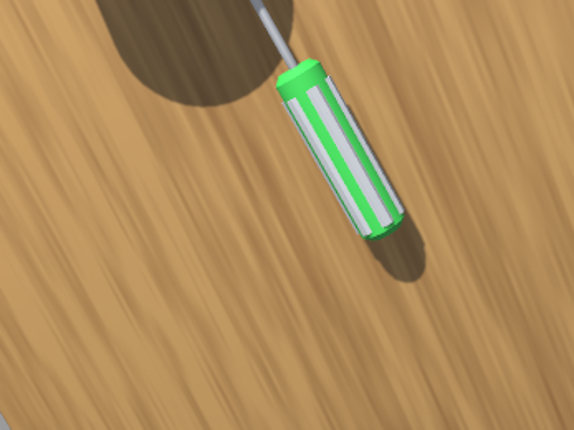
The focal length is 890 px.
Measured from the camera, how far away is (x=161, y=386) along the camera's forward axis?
1.415 ft

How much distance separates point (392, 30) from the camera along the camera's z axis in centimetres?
37.4

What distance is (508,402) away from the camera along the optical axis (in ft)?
1.352

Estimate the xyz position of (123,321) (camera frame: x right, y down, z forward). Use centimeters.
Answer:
(-7.8, 5.1, 42.4)

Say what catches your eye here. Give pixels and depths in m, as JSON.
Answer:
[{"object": "screwdriver", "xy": [328, 128], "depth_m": 0.365}]

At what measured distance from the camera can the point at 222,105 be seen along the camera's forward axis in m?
0.390

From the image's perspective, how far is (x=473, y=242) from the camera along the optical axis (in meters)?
0.393

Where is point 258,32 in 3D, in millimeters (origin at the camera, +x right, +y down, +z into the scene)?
(-12, -76, 380)

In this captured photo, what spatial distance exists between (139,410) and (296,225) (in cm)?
12.5

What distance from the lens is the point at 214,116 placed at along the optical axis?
392mm

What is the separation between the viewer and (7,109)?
0.402m

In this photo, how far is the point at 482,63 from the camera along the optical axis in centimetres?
37.3
